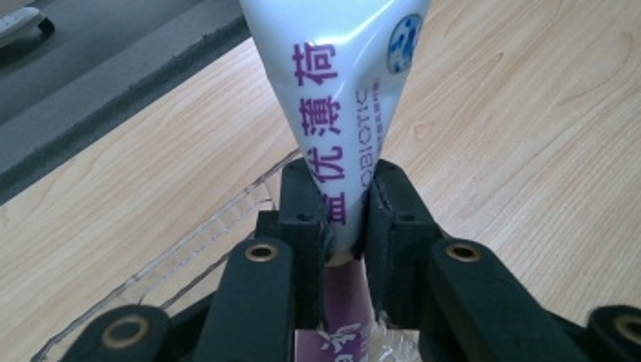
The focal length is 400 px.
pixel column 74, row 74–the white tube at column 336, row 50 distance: 155 cm
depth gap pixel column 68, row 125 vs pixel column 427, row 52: 86 cm
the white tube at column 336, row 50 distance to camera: 7 cm
